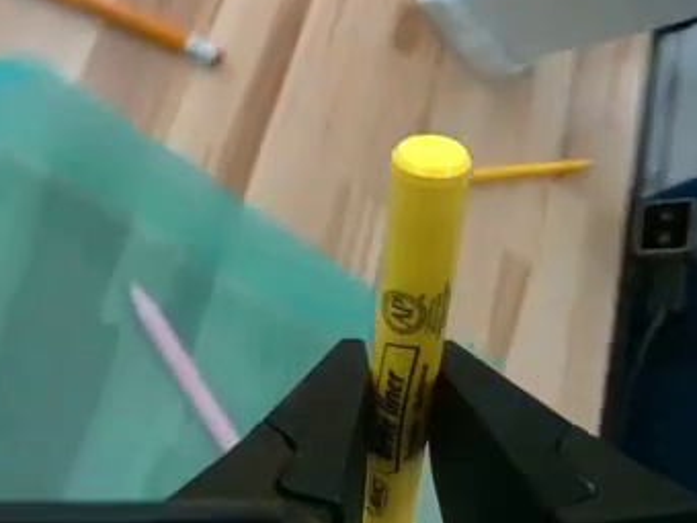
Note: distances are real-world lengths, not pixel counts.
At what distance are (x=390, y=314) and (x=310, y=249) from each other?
0.814 ft

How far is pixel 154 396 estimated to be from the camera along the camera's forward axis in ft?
0.91

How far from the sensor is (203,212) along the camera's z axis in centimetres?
30.1

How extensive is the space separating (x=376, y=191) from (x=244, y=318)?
10.8 centimetres

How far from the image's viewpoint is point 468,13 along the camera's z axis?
1.272 ft

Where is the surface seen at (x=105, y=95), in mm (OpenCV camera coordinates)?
(-102, -70, 277)

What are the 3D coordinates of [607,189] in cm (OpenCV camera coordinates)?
(20.2, -5.6, 51.8)

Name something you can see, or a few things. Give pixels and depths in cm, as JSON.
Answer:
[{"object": "yellow pen", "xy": [404, 325], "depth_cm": 8.9}]

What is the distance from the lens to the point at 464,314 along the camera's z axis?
0.40m

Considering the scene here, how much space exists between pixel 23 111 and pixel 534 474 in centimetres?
25.3

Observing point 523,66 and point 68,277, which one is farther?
point 523,66

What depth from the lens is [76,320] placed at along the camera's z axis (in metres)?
0.26

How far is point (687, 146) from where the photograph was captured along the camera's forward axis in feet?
8.52

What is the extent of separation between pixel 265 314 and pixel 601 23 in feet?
0.79

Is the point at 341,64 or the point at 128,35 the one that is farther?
the point at 341,64

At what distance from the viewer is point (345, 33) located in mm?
364

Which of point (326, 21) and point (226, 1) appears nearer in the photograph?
point (226, 1)

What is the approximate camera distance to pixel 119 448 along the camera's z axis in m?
0.27
